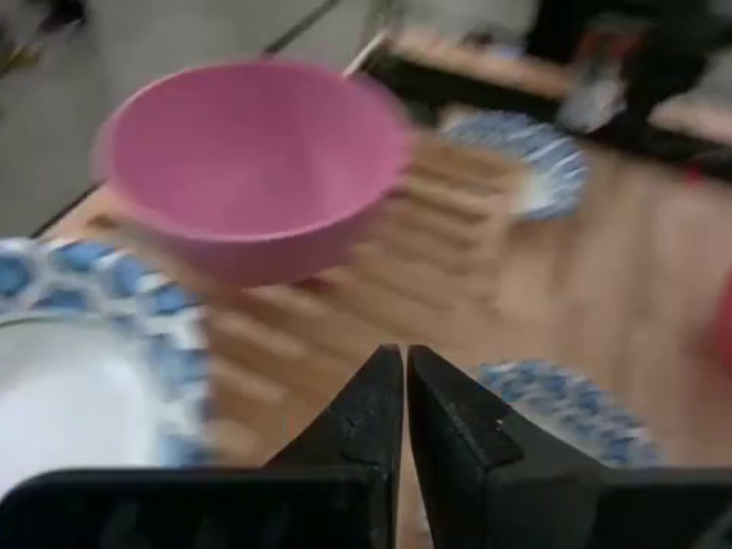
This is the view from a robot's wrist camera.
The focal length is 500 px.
Input: camera to the patterned bowl at pixel column 5, row 398 distance pls
Report lengths in millimetres.
Output: 211 millimeters
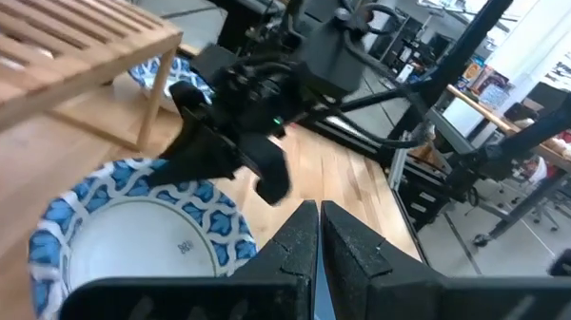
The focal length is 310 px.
Input: camera to the bowl at pixel column 140, row 237 distance pls
Report lengths in millimetres.
Output: 281 millimeters
